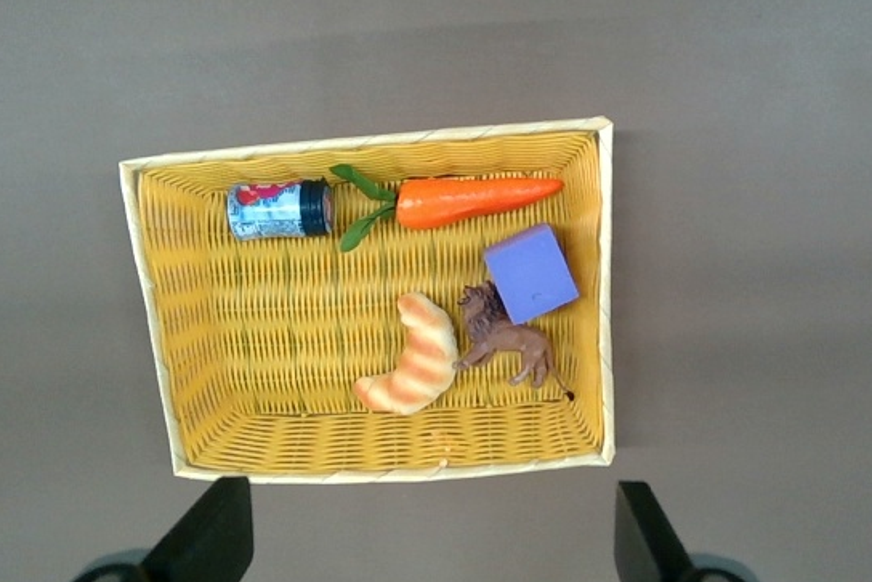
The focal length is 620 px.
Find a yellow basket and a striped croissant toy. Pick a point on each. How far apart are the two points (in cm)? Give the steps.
Yellow basket: pixel (265, 326), depth ≈ 57.3 cm
Striped croissant toy: pixel (425, 371), depth ≈ 54.0 cm
Offset across the image ≈ 15.6 cm
Depth offset = 57.3 - 54.0 = 3.3 cm
Distance = sqrt(offset across the image^2 + depth offset^2) = sqrt(15.6^2 + 3.3^2) = 15.9 cm
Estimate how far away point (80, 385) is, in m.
0.593
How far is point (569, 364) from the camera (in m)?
0.561
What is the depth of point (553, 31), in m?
0.526
